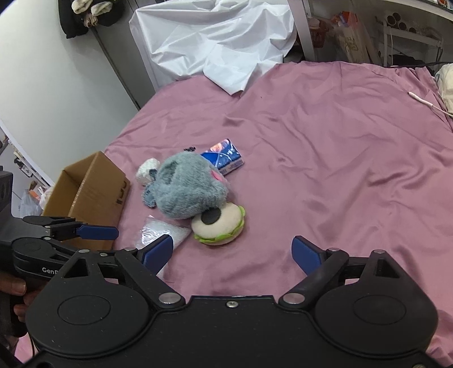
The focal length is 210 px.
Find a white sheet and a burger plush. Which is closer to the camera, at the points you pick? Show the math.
White sheet: at (215, 42), depth ≈ 65.7 cm
Burger plush: at (219, 224), depth ≈ 22.6 cm
Depths: 22.6 < 65.7
Closer: burger plush
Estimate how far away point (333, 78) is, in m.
0.374
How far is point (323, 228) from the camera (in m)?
0.190
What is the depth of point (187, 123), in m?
0.447
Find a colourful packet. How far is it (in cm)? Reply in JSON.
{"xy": [223, 157], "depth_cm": 29.7}
